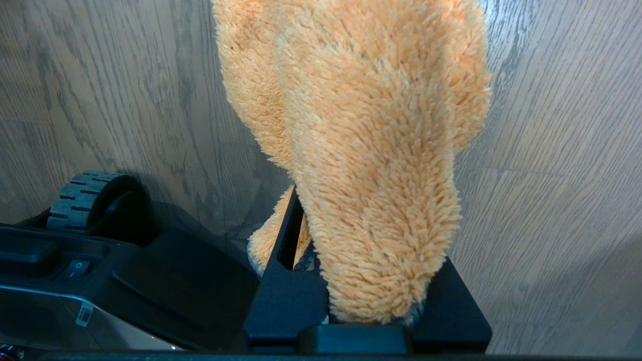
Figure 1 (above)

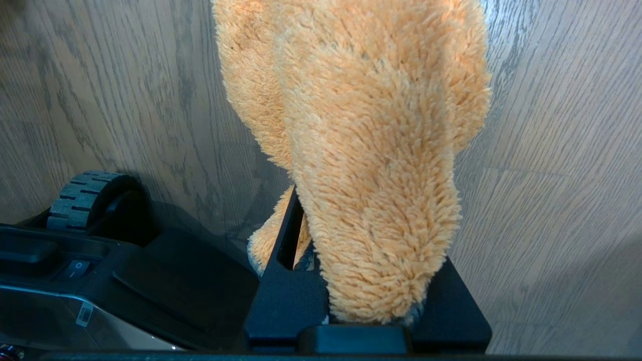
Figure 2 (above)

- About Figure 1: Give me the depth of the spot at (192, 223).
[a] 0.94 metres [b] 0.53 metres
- b
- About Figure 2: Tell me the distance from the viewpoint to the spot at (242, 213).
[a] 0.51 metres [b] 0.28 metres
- a
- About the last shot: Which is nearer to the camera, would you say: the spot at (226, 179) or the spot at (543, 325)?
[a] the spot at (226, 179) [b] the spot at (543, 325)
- a
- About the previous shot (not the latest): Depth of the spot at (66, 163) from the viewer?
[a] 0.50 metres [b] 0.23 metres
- a
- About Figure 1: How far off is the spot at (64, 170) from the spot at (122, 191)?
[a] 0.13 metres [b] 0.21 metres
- a
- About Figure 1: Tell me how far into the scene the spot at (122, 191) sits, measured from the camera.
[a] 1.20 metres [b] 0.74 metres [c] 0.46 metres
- c
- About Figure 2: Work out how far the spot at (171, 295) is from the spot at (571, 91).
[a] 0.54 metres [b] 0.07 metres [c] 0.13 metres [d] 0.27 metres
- a
